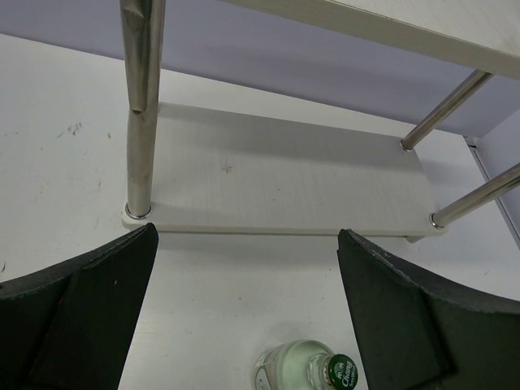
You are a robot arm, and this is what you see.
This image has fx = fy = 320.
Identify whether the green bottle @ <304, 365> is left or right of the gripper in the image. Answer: The green bottle @ <304, 365>? right.
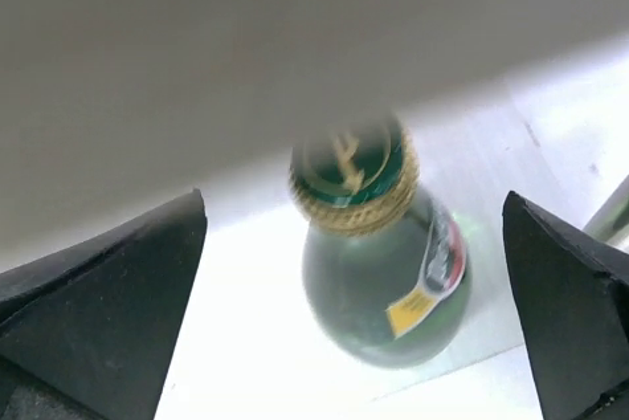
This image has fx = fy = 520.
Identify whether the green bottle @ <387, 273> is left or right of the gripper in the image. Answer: The green bottle @ <387, 273>? right.
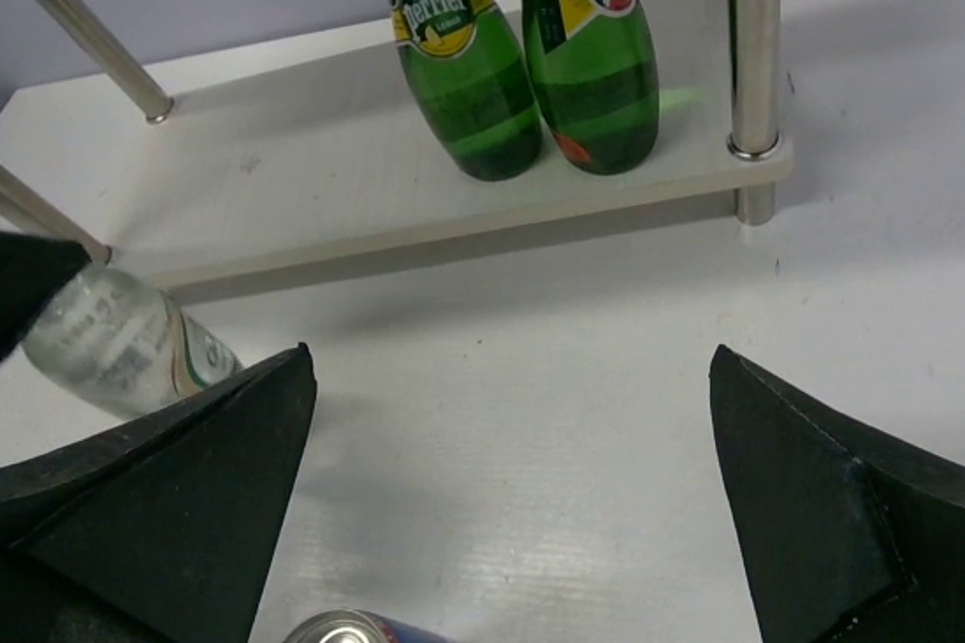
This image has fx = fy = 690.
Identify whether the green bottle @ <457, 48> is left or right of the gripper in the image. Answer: The green bottle @ <457, 48>? left.
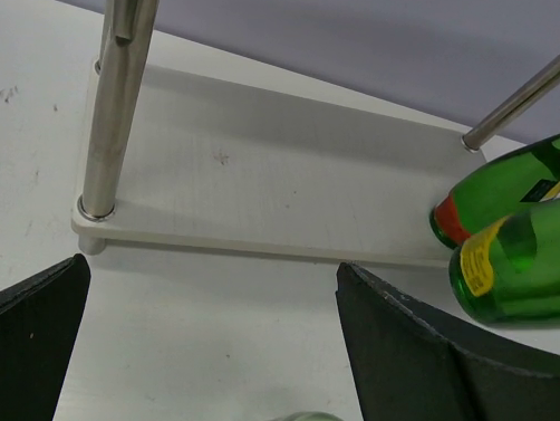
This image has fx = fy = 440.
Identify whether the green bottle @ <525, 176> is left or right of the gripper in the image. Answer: The green bottle @ <525, 176>? right.
